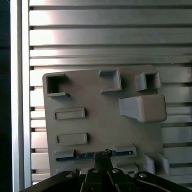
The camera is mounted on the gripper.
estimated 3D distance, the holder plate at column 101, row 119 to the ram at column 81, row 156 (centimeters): 7.4
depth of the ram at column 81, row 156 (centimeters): 27.8
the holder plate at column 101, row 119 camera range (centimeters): 29.7
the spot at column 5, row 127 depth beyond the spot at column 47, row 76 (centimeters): 80.8
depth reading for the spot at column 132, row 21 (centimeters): 31.6
